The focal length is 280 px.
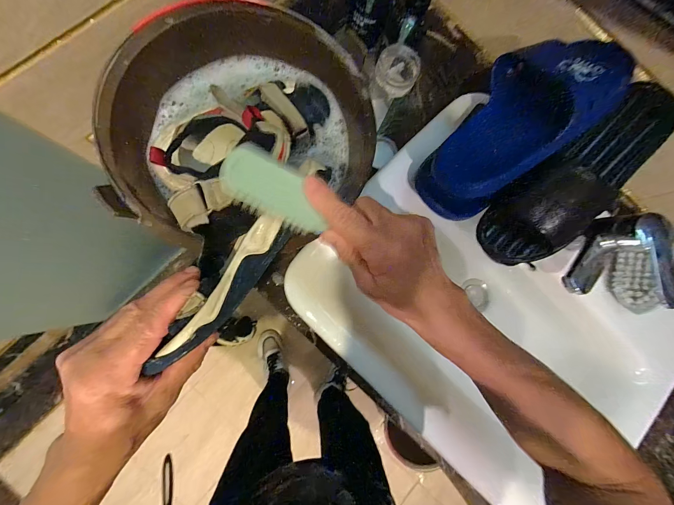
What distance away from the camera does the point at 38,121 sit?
291 millimetres

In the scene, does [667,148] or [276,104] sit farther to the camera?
[667,148]

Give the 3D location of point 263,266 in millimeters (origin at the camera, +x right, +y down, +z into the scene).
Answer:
(-56, 11, 219)

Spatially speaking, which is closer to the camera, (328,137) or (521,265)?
(328,137)

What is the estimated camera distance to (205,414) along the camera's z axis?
40.78 inches

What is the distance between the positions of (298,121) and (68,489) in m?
0.37

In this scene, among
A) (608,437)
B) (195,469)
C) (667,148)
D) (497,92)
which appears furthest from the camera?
(195,469)

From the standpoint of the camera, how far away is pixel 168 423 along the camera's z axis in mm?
1005

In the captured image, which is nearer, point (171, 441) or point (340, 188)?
point (340, 188)

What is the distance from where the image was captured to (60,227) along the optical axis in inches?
46.76

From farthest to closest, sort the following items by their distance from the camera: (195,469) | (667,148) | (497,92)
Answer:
1. (195,469)
2. (667,148)
3. (497,92)

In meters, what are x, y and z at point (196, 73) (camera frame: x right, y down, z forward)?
(-0.173, -0.221, 0.350)

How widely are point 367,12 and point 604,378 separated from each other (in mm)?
700

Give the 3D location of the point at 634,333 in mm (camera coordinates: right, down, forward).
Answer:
(453, 124, 432)

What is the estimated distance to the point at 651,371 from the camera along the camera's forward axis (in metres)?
0.42

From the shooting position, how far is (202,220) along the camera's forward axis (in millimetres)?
194

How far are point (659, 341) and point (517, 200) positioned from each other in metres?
0.34

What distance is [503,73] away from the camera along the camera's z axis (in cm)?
32.1

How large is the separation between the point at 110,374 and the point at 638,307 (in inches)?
23.66

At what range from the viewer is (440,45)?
479 millimetres

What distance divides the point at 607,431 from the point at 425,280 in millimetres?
192

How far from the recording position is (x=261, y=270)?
217mm

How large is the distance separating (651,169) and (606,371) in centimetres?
32.0
